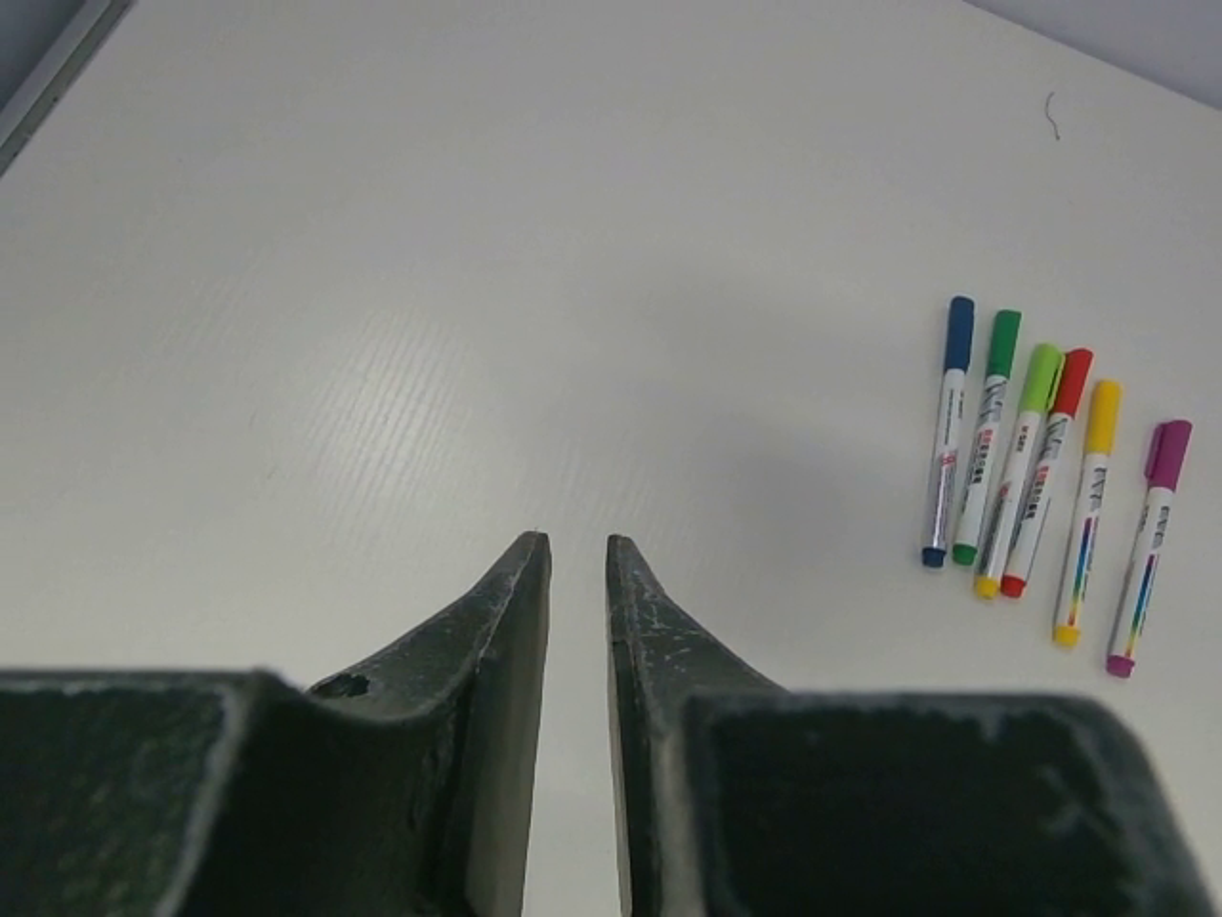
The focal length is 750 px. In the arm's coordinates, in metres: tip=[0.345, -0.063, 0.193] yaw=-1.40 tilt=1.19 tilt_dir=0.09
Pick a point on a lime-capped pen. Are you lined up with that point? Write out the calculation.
Lime-capped pen: pixel (1045, 358)
Spot straight below the gripper: (541, 638)
Offset right in the image ≈ 0.254 m
Offset up in the image ≈ 0.144 m
Image right, in the arm's axes = (cos(yaw), sin(yaw)) = (cos(-1.40), sin(-1.40)) = (0.170, -0.985)
Image up, in the arm's axes = (-sin(yaw), cos(yaw)) = (0.985, 0.170)
Move = offset right * image right + offset up * image up = 0.254 * (0.170, -0.985) + 0.144 * (0.985, 0.170) = (0.185, -0.226) m
Target = tip + move = (0.345, -0.063) + (0.185, -0.226) = (0.530, -0.289) m
Length of the move = sqrt(0.185^2 + (-0.226)^2) = 0.292 m
Lined up (within 0.02 m)? 0.292 >= 0.02, so no
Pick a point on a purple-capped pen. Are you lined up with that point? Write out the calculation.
Purple-capped pen: pixel (1169, 447)
Spot straight below the gripper: (541, 638)
Offset right in the image ≈ 0.319 m
Offset up in the image ≈ 0.099 m
Image right, in the arm's axes = (cos(yaw), sin(yaw)) = (cos(-1.40), sin(-1.40)) = (0.170, -0.985)
Image up, in the arm's axes = (-sin(yaw), cos(yaw)) = (0.985, 0.170)
Move = offset right * image right + offset up * image up = 0.319 * (0.170, -0.985) + 0.099 * (0.985, 0.170) = (0.152, -0.297) m
Target = tip + move = (0.345, -0.063) + (0.152, -0.297) = (0.497, -0.360) m
Length of the move = sqrt(0.152^2 + (-0.297)^2) = 0.334 m
Lined up (within 0.02 m)? 0.334 >= 0.02, so no
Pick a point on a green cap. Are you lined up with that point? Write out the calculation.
Green cap: pixel (1007, 319)
Spot straight below the gripper: (541, 638)
Offset right in the image ≈ 0.236 m
Offset up in the image ≈ 0.164 m
Image right, in the arm's axes = (cos(yaw), sin(yaw)) = (cos(-1.40), sin(-1.40)) = (0.170, -0.985)
Image up, in the arm's axes = (-sin(yaw), cos(yaw)) = (0.985, 0.170)
Move = offset right * image right + offset up * image up = 0.236 * (0.170, -0.985) + 0.164 * (0.985, 0.170) = (0.202, -0.205) m
Target = tip + move = (0.345, -0.063) + (0.202, -0.205) = (0.547, -0.268) m
Length of the move = sqrt(0.202^2 + (-0.205)^2) = 0.288 m
Lined up (within 0.02 m)? 0.288 >= 0.02, so no
